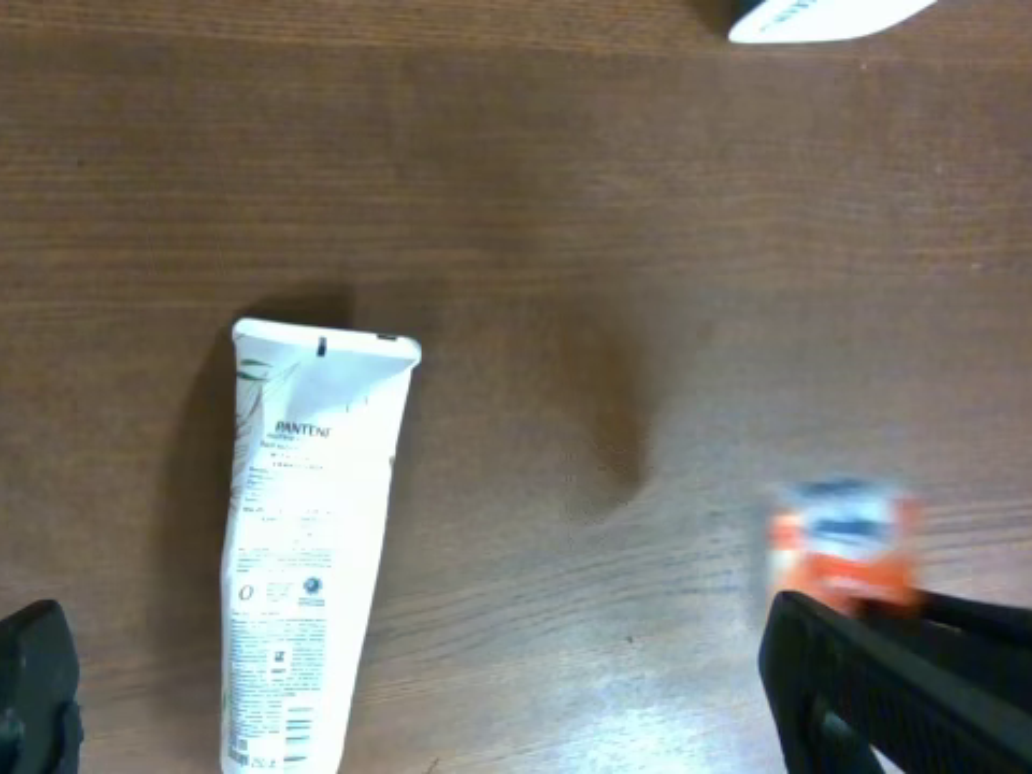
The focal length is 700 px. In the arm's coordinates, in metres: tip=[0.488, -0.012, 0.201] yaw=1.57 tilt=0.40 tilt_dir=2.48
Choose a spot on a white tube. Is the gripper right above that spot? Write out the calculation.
White tube: at (323, 377)
Where the gripper would land: (302, 413)
Offset right in the picture ≈ 0.008 m
Offset up in the picture ≈ 0.013 m
Picture right, in the arm's axes = (cos(yaw), sin(yaw)) = (cos(1.57), sin(1.57)) = (0.001, 1.000)
Picture up, in the arm's axes = (-sin(yaw), cos(yaw)) = (-1.000, 0.001)
Move = offset right × picture right + offset up × picture up = 0.008 × (0.001, 1.000) + 0.013 × (-1.000, 0.001) = (-0.013, 0.008) m
New position = tip + move = (0.488, -0.012) + (-0.013, 0.008) = (0.475, -0.004) m
Distance to move = √((-0.013)² + 0.008²) = 0.015 m
Lined up (within 0.02 m)? 0.015 < 0.02, so yes
